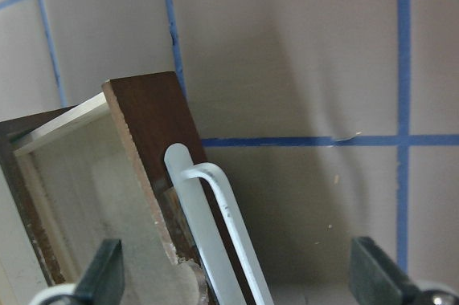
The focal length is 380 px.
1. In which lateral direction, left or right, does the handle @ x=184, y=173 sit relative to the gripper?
Left.
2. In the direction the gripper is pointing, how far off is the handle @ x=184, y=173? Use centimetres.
12.2 cm.
